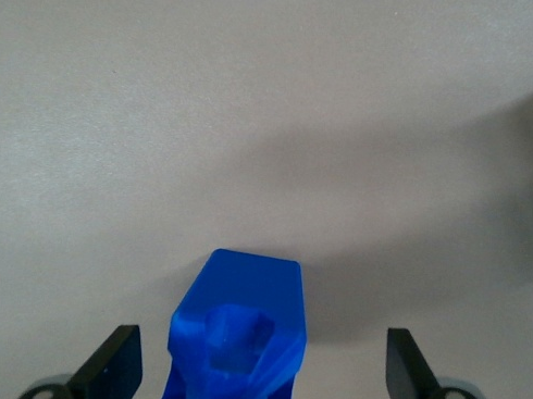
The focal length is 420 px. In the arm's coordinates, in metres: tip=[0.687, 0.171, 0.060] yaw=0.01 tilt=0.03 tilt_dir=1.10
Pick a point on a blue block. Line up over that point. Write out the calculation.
Blue block: at (238, 334)
Where the gripper would land: (271, 327)
Error right in the image ≈ -0.011 m
Error up in the image ≈ 0.003 m
Image right, in the arm's axes = (cos(yaw), sin(yaw)) = (cos(0.01), sin(0.01)) = (1.000, 0.010)
Image up, in the arm's axes = (-sin(yaw), cos(yaw)) = (-0.010, 1.000)
Move = error right · image right + error up · image up = -0.011 · (1.000, 0.010) + 0.003 · (-0.010, 1.000) = (-0.011, 0.003) m
New position = tip + move = (0.687, 0.171) + (-0.011, 0.003) = (0.676, 0.174) m
Distance to move = √((-0.011)² + 0.003²) = 0.011 m
Lined up to begin with (within 0.02 m)? 0.011 < 0.02, so yes
